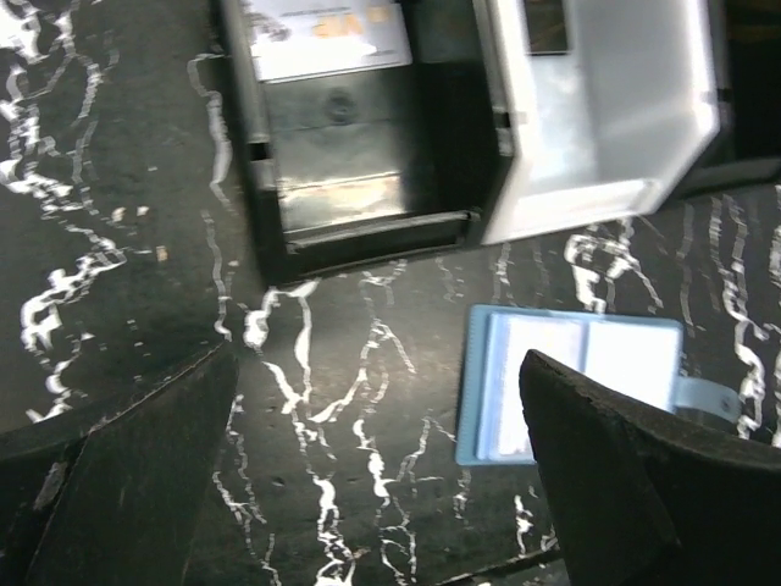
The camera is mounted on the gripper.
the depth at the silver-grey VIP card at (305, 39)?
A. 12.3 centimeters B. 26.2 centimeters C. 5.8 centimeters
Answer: B
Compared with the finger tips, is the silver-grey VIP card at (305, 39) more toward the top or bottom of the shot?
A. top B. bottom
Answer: A
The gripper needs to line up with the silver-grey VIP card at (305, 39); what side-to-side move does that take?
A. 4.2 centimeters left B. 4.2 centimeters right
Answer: A
